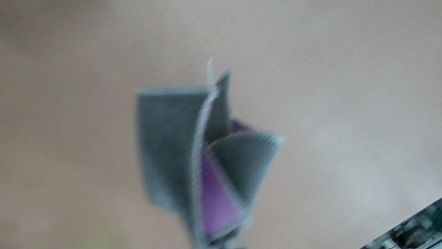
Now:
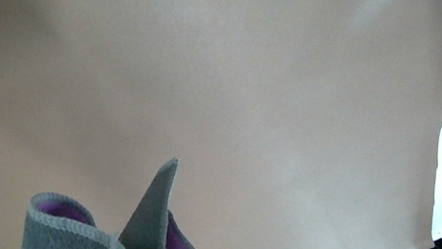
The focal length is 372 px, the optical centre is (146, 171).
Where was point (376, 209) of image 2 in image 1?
[416, 134]
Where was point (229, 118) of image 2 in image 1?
[259, 60]
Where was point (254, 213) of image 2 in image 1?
[296, 152]
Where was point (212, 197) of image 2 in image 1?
hidden
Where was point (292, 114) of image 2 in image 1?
[315, 48]
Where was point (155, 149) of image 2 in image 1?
hidden
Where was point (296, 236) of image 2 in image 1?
[340, 172]
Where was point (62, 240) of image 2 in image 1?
[165, 102]
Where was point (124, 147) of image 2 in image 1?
hidden
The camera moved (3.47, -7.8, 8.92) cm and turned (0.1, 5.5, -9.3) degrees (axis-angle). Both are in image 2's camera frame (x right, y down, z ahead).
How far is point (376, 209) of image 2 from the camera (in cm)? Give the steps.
Same point in image 1: (416, 134)
Lens distortion: small
Without the rotation = (416, 134) rotated by (-0.1, -5.5, 9.3) degrees = (367, 176)
Disparity in y = 176 - 209 = -33 px
Pixels from centre = 176 - 171 = 5 px
Depth = (focal length * move down - pixels from centre * move ahead) / disparity = (372 * (-7.8) - 5 * 8.92) / (-33) = (-2901.6 - 44.6) / (-33) = -2946.2 / (-33) = 89.3 cm
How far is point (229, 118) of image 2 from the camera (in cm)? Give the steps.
Same point in image 1: (259, 60)
Lens distortion: small
Without the rotation = (259, 60) rotated by (-0.1, -5.5, 9.3) degrees = (237, 80)
Disparity in y = 80 - 118 = -38 px
Pixels from centre = 80 - 171 = -91 px
Depth = (focal length * move down - pixels from centre * move ahead) / disparity = (372 * (-7.8) - (-91) * 8.92) / (-38) = (-2901.6 - (-811.72)) / (-38) = -2089.88 / (-38) = 55.0 cm
